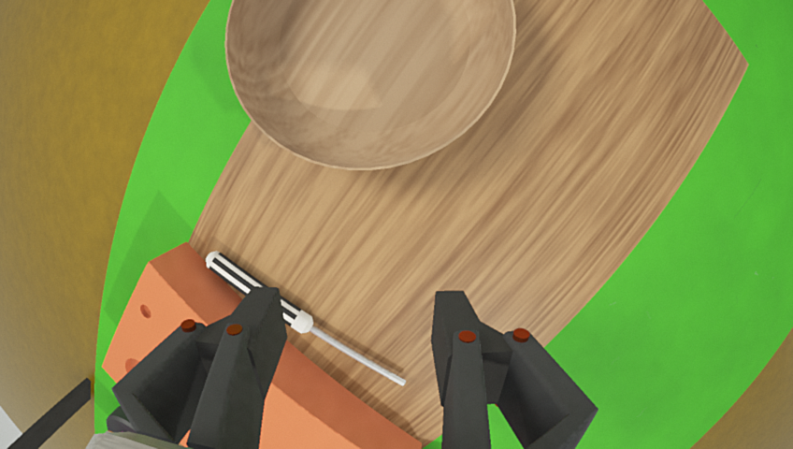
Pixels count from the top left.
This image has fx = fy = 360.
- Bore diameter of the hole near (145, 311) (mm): 9 mm
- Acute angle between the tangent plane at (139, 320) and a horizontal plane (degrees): 1 deg
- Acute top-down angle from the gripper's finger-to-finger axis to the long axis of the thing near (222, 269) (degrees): 32 deg
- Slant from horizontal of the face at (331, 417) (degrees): 90 deg
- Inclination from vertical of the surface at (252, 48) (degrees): 34 deg
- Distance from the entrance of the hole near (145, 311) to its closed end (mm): 4 mm
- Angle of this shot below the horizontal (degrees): 74 deg
